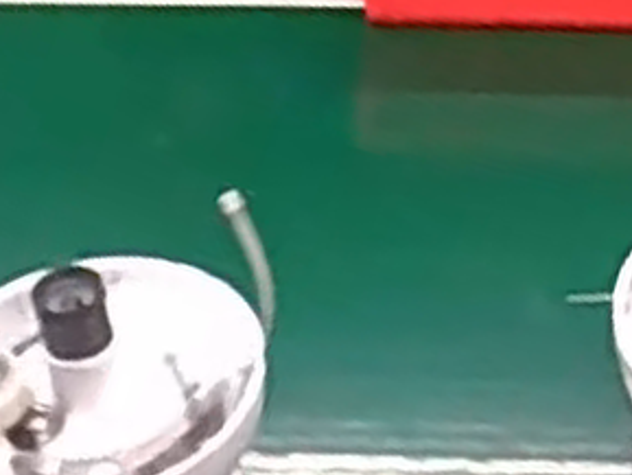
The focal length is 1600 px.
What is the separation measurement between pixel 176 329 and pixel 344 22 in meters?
0.31

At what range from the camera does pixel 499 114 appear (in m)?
0.83

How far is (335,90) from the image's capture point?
0.85m

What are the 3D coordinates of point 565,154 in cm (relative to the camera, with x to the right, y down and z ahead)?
(12.9, -4.3, 82.0)

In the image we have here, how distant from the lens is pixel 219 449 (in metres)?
0.52

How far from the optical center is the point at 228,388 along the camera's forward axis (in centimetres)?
54.0

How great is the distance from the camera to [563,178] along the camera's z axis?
0.82 m

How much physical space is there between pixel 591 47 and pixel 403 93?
0.10 metres

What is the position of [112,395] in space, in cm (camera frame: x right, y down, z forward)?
(-6.8, 5.3, 54.5)

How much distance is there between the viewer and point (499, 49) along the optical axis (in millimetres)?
819

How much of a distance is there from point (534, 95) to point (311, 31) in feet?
0.40

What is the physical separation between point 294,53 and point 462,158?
10.5 centimetres

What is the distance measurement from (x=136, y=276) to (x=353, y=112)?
282 millimetres

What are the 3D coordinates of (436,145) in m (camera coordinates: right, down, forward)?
(0.064, -0.048, 0.843)

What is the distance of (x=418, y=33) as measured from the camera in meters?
0.83

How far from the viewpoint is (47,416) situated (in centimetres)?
54.0

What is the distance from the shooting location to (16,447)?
1.743 ft
